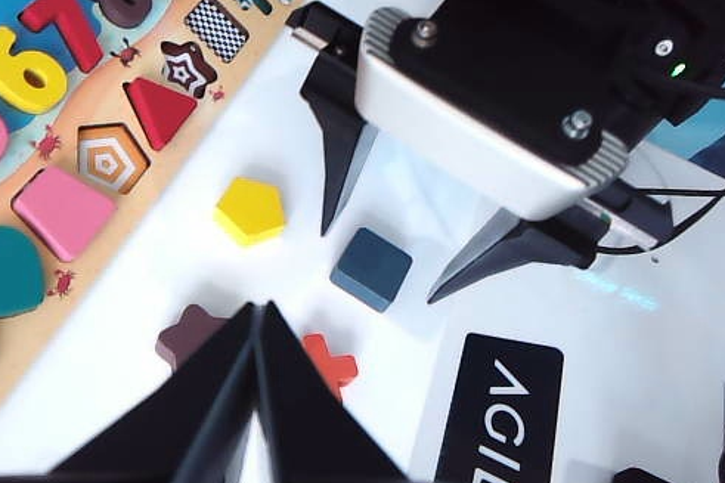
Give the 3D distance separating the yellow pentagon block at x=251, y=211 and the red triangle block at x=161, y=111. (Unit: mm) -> Best guess: 70 millimetres.
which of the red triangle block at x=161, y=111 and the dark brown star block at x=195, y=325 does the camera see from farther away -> The red triangle block is the more distant one.
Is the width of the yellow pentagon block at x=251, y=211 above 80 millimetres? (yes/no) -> no
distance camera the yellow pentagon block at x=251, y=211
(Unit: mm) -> Its depth is about 339 millimetres.
